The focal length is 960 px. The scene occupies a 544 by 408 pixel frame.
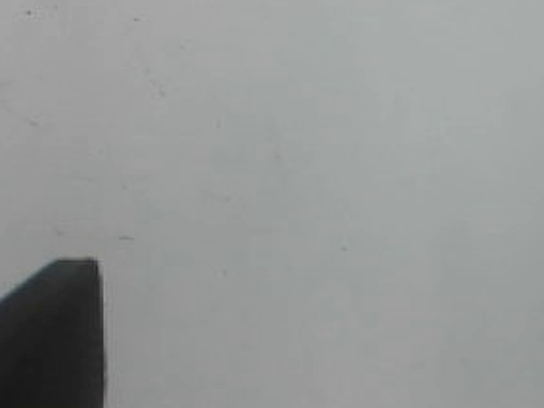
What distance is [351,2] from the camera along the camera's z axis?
0.50m

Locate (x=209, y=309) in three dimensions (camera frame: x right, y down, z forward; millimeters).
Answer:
(-25, 42, 404)

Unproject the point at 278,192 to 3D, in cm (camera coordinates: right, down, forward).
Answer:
(0.3, -0.5, 43.3)

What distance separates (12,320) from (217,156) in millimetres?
346

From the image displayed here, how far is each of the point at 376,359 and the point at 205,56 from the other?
0.18 m

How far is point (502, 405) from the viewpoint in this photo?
370mm

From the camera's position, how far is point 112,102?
18.52 inches

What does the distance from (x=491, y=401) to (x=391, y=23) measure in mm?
204

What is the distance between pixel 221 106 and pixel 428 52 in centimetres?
10.7

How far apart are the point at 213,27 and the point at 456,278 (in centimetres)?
18.8

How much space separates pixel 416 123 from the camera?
449 millimetres

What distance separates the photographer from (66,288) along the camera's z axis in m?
0.11

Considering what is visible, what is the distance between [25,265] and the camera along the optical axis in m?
0.42

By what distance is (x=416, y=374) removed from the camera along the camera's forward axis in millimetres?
380

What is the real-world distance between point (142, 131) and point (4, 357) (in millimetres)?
368

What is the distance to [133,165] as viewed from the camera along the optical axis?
448 millimetres

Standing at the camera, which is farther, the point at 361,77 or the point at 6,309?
the point at 361,77

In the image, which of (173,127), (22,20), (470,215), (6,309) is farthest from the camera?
(22,20)

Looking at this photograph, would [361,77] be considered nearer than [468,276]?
No

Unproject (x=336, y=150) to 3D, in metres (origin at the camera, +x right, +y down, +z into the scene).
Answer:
(0.029, -0.025, 0.444)

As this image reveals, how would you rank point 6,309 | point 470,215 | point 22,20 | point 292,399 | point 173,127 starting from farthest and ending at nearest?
point 22,20 → point 173,127 → point 470,215 → point 292,399 → point 6,309

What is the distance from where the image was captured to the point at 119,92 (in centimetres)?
47.3
